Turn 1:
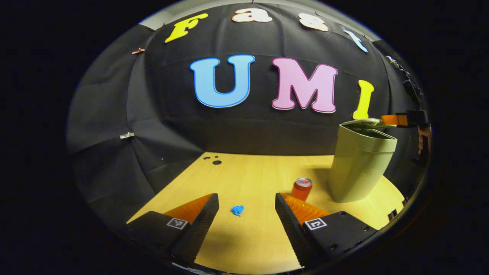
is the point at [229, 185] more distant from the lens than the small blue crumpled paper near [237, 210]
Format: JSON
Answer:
{"estimate": true}
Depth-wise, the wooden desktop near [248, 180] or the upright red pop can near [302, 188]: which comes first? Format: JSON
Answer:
{"estimate": "upright red pop can"}
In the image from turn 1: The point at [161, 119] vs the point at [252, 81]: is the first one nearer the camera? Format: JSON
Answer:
{"estimate": false}
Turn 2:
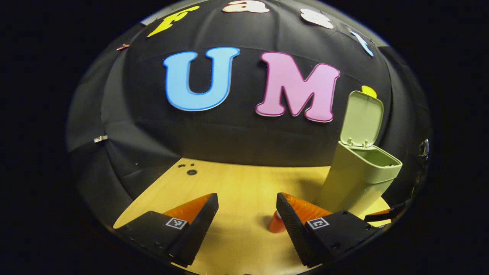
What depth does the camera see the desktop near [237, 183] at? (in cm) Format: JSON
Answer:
{"estimate_cm": 51}
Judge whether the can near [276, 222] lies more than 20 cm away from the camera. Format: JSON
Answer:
{"estimate": true}
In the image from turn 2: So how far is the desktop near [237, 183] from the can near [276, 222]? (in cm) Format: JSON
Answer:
{"estimate_cm": 30}
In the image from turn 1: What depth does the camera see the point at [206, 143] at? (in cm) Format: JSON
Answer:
{"estimate_cm": 75}
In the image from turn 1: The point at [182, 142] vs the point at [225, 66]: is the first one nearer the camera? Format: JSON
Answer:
{"estimate": false}
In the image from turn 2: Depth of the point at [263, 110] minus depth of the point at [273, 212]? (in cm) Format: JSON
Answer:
{"estimate_cm": 12}
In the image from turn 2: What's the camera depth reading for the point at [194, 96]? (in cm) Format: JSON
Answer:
{"estimate_cm": 45}
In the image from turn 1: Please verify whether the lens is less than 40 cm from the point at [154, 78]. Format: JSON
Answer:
{"estimate": false}
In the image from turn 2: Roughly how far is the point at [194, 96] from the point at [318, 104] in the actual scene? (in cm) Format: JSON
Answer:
{"estimate_cm": 53}
